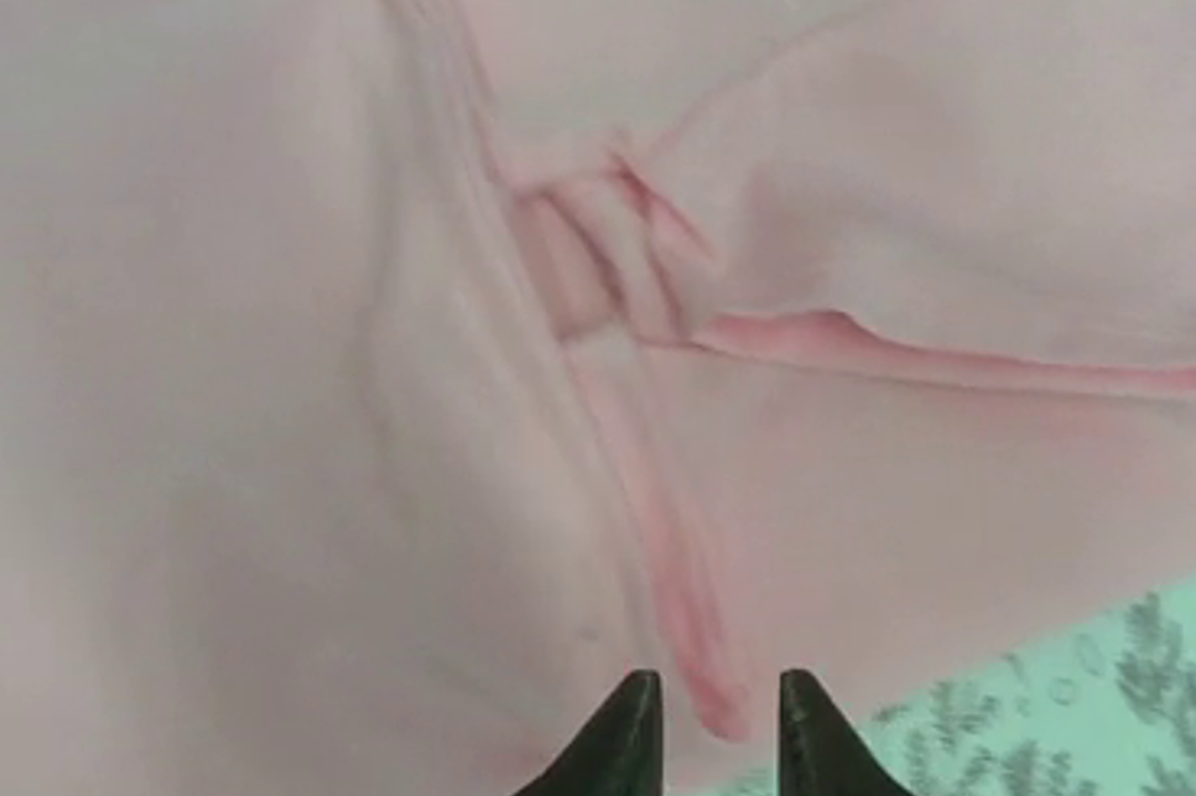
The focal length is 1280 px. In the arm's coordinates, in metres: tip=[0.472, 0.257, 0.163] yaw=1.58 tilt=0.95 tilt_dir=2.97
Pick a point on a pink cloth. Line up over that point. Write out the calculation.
Pink cloth: at (342, 274)
Where the gripper would land: (570, 655)
Offset right in the image ≈ -0.050 m
Offset up in the image ≈ 0.082 m
Image right, in the arm's axes = (cos(yaw), sin(yaw)) = (cos(1.58), sin(1.58)) = (-0.009, 1.000)
Image up, in the arm's axes = (-sin(yaw), cos(yaw)) = (-1.000, -0.009)
Move = offset right × image right + offset up × image up = -0.050 × (-0.009, 1.000) + 0.082 × (-1.000, -0.009) = (-0.082, -0.051) m
New position = tip + move = (0.472, 0.257) + (-0.082, -0.051) = (0.390, 0.206) m
Distance to move = √((-0.082)² + (-0.051)²) = 0.097 m
Lined up to begin with (within 0.02 m)? 0.097 ≥ 0.02, so no
